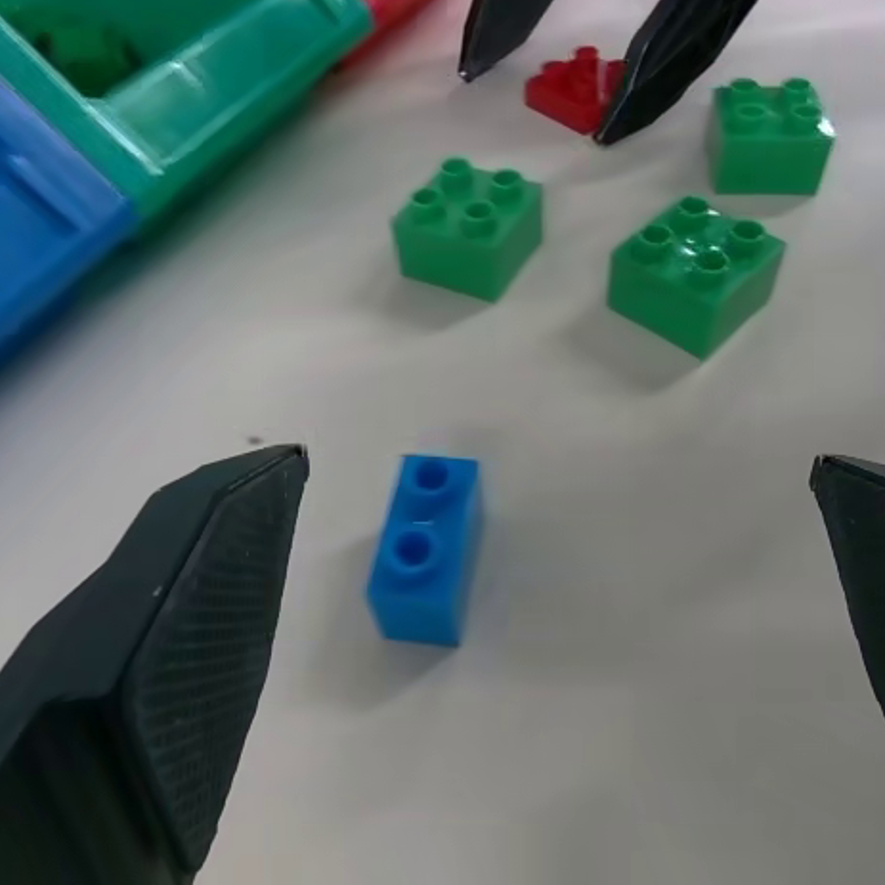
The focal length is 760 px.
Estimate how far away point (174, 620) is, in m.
0.063
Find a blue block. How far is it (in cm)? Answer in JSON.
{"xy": [423, 572], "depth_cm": 13.1}
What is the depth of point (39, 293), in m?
0.177
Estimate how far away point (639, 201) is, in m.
0.228
